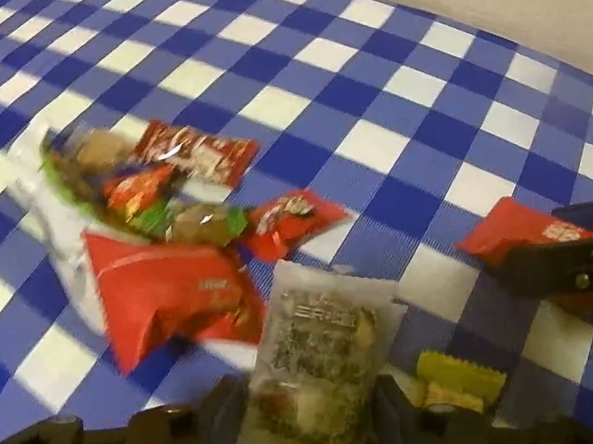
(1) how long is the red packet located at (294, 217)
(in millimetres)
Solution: 38 millimetres.
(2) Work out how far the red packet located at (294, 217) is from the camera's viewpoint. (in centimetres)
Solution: 20.9 centimetres.
